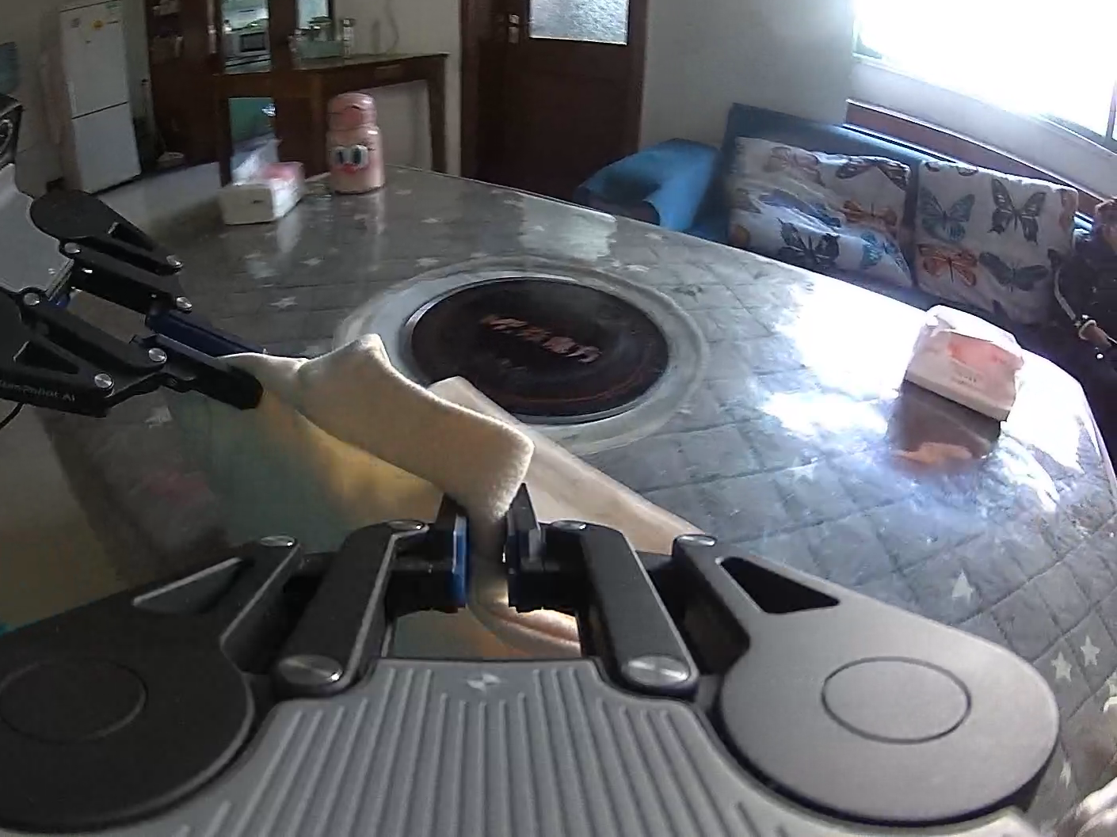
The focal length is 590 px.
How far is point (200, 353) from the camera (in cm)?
23.1
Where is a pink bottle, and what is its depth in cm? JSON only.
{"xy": [353, 142], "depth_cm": 83.9}
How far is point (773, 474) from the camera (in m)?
0.36
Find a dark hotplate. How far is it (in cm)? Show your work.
Location: (551, 348)
Edges: (409, 338), (668, 357)
Size in pixels = sqrt((668 - 409)^2 + (357 - 338)^2) = 260 px
Actual size ≈ 22.5 cm
Depth = focal length * actual size / size in pixels = 590 * 22.5 / 260 = 51.1 cm
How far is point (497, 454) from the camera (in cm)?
13.7
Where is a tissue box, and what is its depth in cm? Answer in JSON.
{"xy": [261, 199], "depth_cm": 75.6}
